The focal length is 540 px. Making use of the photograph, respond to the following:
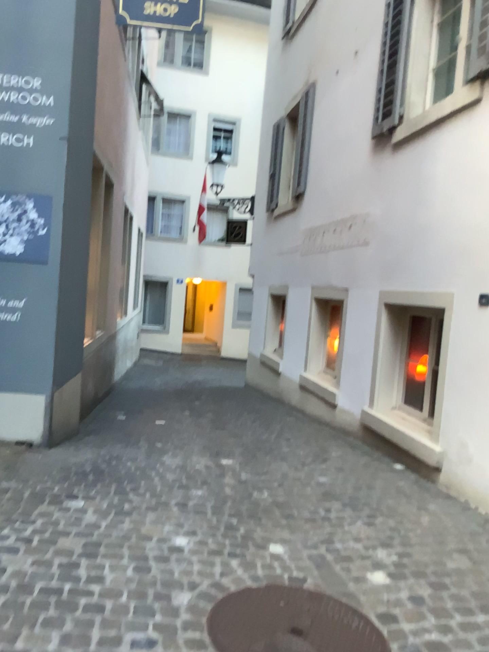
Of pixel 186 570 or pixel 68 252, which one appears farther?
pixel 68 252

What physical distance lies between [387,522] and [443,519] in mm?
363

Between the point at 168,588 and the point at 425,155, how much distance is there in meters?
3.89

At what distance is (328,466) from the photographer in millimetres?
4273

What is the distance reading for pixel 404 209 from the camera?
4.86 meters

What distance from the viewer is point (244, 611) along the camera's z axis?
7.06 feet

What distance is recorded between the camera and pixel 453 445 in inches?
155

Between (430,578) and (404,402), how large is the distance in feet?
8.37

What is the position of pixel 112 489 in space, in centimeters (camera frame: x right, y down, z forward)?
(-79, 102, 323)

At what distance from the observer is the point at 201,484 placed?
3559mm

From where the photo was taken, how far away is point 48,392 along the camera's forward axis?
13.2 ft

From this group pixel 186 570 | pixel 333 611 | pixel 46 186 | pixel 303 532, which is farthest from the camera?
pixel 46 186

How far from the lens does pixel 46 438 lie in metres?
4.04

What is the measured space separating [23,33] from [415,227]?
3.44 metres

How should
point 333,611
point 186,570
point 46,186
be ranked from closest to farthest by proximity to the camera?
1. point 333,611
2. point 186,570
3. point 46,186

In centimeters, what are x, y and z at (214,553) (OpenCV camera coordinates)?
(-14, 113, 260)

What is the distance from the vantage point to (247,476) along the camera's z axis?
3857mm

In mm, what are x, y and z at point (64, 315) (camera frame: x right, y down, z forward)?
(-1382, -23, 4145)

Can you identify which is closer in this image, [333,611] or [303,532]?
[333,611]

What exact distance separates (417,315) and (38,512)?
3.47m

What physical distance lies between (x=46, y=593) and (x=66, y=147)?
311cm

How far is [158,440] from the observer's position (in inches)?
179
